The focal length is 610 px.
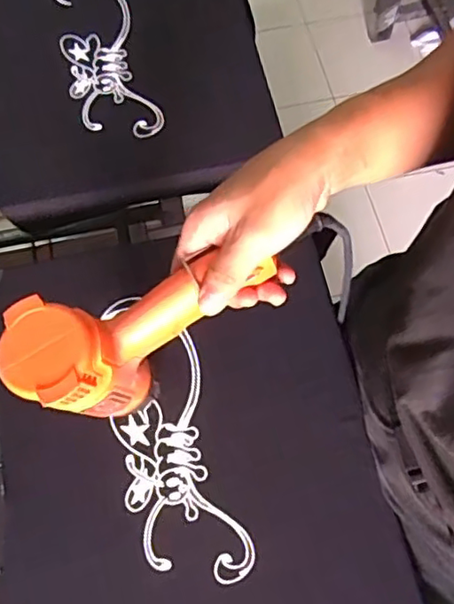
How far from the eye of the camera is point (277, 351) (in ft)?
1.97

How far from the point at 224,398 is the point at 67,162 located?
1.082 ft

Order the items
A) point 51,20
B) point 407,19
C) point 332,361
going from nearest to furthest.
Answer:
point 332,361 → point 51,20 → point 407,19

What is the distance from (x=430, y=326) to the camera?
0.39m

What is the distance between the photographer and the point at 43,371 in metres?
0.36

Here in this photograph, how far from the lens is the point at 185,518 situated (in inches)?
21.44

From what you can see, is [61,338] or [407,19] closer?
[61,338]

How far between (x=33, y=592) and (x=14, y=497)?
8.2cm

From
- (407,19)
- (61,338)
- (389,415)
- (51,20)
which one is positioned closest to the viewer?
(61,338)

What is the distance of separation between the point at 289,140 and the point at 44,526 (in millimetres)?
398

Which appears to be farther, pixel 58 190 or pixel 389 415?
pixel 58 190

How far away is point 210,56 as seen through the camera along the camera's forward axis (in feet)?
2.38

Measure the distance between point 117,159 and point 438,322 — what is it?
44.6 centimetres

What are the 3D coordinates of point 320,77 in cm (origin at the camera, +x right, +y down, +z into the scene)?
(29.7, -71.4, 190.4)

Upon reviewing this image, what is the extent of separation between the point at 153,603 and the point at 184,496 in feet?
0.29

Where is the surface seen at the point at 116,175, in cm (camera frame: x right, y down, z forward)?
(-12.6, -14.4, 68.7)

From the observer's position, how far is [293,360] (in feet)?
1.97

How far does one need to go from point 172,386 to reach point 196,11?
46.6 centimetres

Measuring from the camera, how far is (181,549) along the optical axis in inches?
21.09

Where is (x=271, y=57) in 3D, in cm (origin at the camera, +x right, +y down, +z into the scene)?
(14.0, -77.1, 188.3)

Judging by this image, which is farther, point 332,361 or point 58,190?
point 58,190

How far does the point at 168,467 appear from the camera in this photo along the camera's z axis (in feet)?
1.84

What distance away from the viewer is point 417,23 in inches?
75.33
